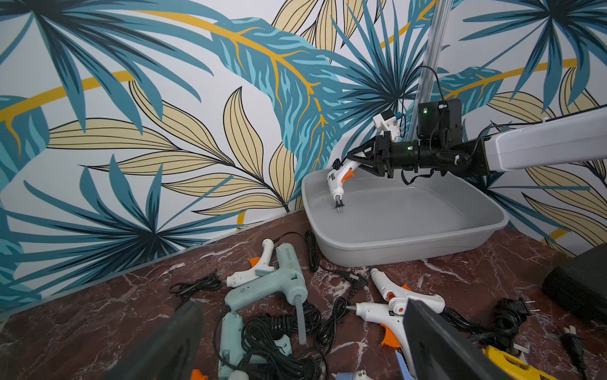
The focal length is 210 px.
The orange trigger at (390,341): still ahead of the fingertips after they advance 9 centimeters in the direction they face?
Yes
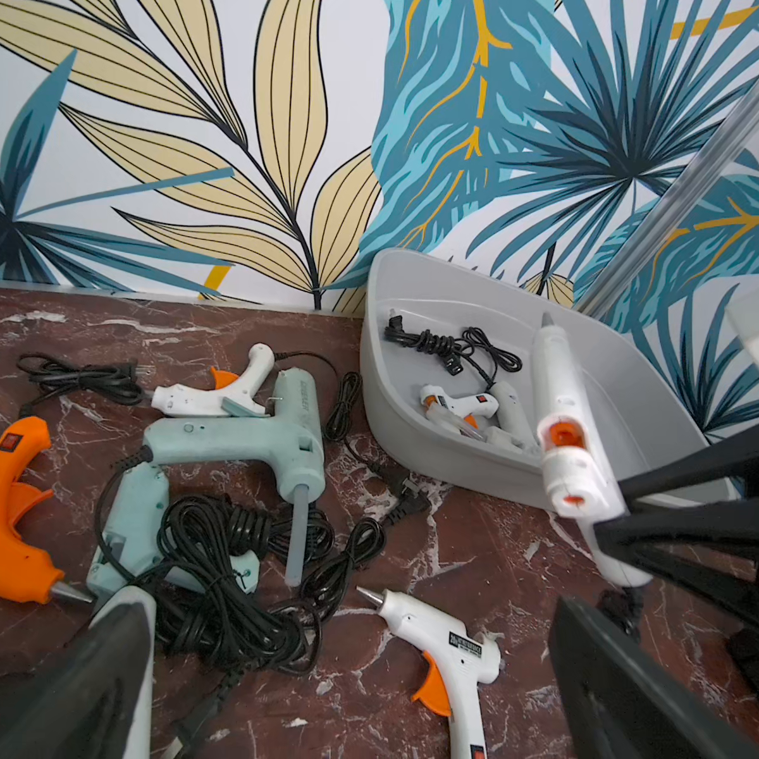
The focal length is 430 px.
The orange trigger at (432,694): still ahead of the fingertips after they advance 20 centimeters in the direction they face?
No
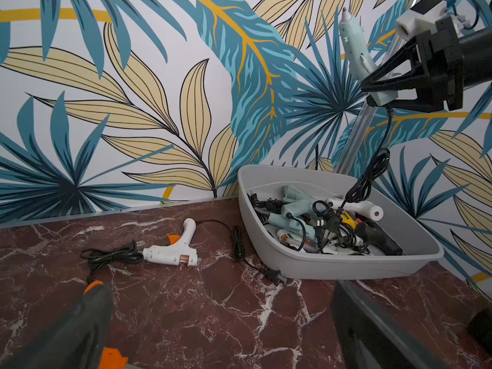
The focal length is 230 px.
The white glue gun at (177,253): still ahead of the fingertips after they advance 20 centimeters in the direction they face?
Yes
